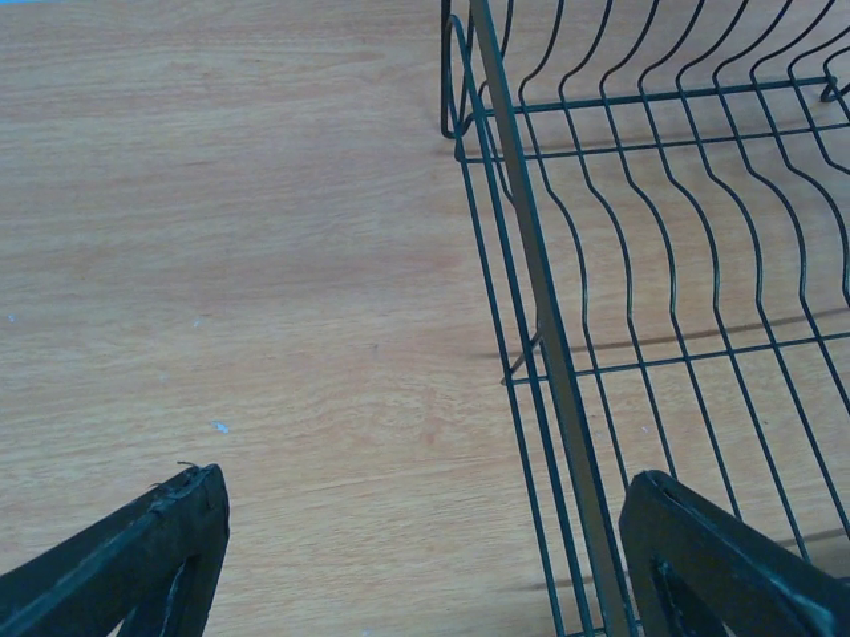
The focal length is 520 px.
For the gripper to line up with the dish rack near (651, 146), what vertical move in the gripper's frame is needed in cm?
up: 2.3 centimeters
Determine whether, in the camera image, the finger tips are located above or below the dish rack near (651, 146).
below
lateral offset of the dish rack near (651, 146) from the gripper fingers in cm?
right: 14.7 centimeters
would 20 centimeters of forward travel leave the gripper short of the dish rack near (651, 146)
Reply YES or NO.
YES
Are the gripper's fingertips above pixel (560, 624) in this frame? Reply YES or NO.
YES
